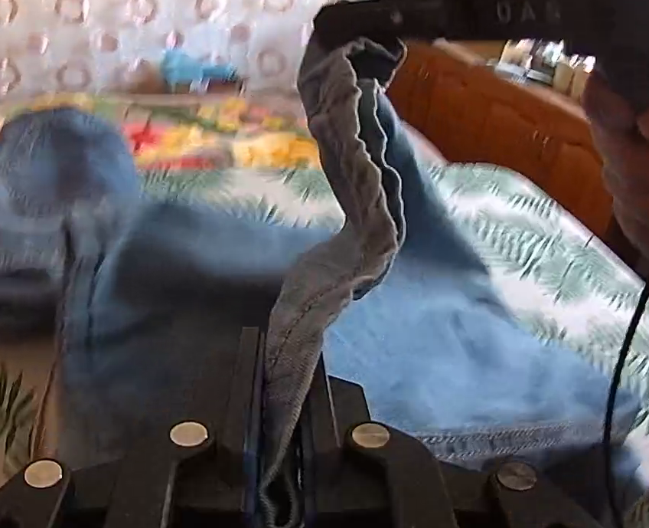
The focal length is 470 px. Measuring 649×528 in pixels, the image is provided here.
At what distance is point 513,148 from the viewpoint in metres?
1.70

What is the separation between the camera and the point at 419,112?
2.15 meters

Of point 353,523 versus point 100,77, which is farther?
point 100,77

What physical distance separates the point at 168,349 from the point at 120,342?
24 mm

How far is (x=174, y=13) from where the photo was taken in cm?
177.3

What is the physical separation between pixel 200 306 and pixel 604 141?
0.651 feet

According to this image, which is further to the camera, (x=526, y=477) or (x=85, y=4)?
(x=85, y=4)

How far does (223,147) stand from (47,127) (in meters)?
0.81

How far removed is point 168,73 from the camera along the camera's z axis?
1865 millimetres

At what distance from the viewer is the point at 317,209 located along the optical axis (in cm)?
46.0

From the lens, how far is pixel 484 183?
60.0cm

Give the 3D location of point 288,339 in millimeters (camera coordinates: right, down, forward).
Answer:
(-8, 17, 102)

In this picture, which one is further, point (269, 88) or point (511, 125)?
point (269, 88)

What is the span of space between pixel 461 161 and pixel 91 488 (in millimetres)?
2056

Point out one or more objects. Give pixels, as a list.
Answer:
- pants [415,327]

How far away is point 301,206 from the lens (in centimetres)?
45.7

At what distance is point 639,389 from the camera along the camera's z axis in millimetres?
321

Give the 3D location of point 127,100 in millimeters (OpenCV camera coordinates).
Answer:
(-610, -505, 1323)
